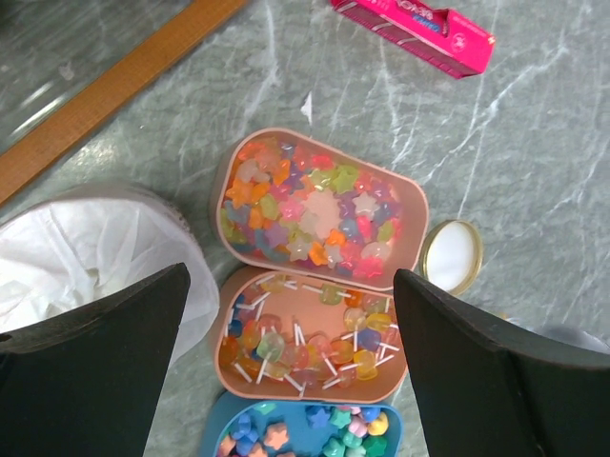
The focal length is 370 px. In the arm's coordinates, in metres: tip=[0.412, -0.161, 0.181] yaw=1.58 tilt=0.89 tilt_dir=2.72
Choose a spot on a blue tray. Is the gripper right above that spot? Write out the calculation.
Blue tray: pixel (306, 443)
Where the gripper would land: (202, 234)
Error right in the image ≈ 0.097 m
Error up in the image ≈ -0.209 m
Image right, in the arm's axes = (cos(yaw), sin(yaw)) = (cos(1.58), sin(1.58)) = (-0.009, 1.000)
Image up, in the arm's axes = (-sin(yaw), cos(yaw)) = (-1.000, -0.009)
Move = error right × image right + error up × image up = 0.097 × (-0.009, 1.000) + (-0.209) × (-1.000, -0.009) = (0.208, 0.099) m
New position = tip + move = (0.412, -0.161) + (0.208, 0.099) = (0.620, -0.062) m
Length of the move = √(0.208² + 0.099²) = 0.230 m
Lined up (within 0.02 m)? 0.230 ≥ 0.02, so no
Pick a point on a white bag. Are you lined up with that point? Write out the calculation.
White bag: pixel (88, 243)
Where the gripper would land: (202, 234)
Error right in the image ≈ -0.073 m
Error up in the image ≈ 0.010 m, after correcting for the viewing angle (in raw pixels, the point is below the landing spot)
Image right, in the arm's axes = (cos(yaw), sin(yaw)) = (cos(1.58), sin(1.58)) = (-0.009, 1.000)
Image up, in the arm's axes = (-sin(yaw), cos(yaw)) = (-1.000, -0.009)
Move = error right × image right + error up × image up = -0.073 × (-0.009, 1.000) + 0.010 × (-1.000, -0.009) = (-0.009, -0.073) m
New position = tip + move = (0.412, -0.161) + (-0.009, -0.073) = (0.403, -0.234) m
Length of the move = √((-0.009)² + (-0.073)²) = 0.074 m
Lined up (within 0.02 m)? 0.074 ≥ 0.02, so no
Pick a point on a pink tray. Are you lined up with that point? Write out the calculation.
Pink tray: pixel (410, 195)
Where the gripper would land: (202, 234)
Error right in the image ≈ 0.182 m
Error up in the image ≈ 0.032 m
Image right, in the arm's axes = (cos(yaw), sin(yaw)) = (cos(1.58), sin(1.58)) = (-0.009, 1.000)
Image up, in the arm's axes = (-sin(yaw), cos(yaw)) = (-1.000, -0.009)
Move = error right × image right + error up × image up = 0.182 × (-0.009, 1.000) + 0.032 × (-1.000, -0.009) = (-0.034, 0.182) m
New position = tip + move = (0.412, -0.161) + (-0.034, 0.182) = (0.378, 0.021) m
Length of the move = √((-0.034)² + 0.182²) = 0.185 m
Lined up (within 0.02 m)? 0.185 ≥ 0.02, so no
